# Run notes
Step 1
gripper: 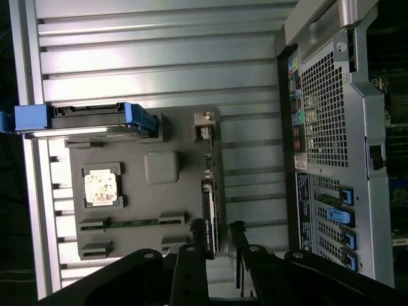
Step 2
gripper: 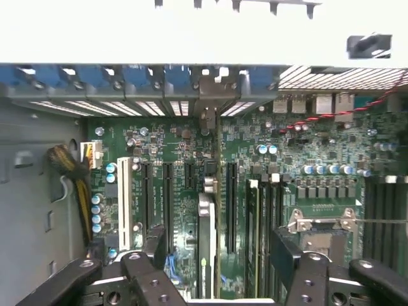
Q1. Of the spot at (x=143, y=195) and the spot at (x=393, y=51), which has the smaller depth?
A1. spot at (x=393, y=51)

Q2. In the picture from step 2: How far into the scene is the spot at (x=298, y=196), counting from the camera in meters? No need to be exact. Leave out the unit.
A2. 0.25

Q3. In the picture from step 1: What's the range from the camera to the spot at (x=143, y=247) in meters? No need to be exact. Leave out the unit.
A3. 0.36

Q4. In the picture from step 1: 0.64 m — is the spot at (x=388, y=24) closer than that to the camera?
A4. yes

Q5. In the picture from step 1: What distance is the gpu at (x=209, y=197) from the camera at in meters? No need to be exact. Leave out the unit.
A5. 0.29

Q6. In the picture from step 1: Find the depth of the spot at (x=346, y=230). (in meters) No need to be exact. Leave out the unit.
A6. 0.23

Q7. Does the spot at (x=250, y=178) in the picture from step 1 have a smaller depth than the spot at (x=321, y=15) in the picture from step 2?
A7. no

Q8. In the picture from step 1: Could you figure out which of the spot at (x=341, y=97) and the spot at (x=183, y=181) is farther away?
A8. spot at (x=183, y=181)

